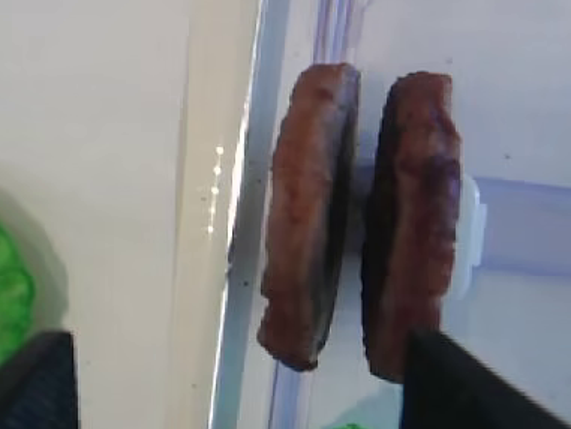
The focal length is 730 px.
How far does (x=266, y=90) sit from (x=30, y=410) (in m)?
0.189

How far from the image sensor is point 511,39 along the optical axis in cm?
26.5

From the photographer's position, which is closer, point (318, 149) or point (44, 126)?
point (318, 149)

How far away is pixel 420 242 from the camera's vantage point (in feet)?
0.579

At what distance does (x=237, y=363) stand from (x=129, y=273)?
5.4 cm

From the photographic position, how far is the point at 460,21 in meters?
0.265

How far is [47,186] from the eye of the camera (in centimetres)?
27.1

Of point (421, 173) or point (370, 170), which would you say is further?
point (370, 170)

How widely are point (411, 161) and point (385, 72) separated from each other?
0.096m

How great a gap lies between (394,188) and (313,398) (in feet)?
0.401

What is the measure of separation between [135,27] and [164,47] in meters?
0.013

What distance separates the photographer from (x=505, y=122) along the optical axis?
26.7 cm

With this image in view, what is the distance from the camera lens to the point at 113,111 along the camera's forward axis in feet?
0.879

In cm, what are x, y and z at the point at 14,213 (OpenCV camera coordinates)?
(-10.3, 0.0, 27.2)

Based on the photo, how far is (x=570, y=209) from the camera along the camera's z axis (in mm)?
270

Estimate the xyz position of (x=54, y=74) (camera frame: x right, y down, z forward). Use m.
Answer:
(-0.085, -0.052, 0.267)

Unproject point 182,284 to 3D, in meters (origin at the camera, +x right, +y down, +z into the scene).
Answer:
(-0.039, 0.026, 0.273)

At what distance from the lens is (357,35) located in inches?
10.47

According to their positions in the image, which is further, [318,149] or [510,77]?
[510,77]

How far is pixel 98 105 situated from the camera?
26.8 cm

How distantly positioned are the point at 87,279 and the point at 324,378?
0.320ft
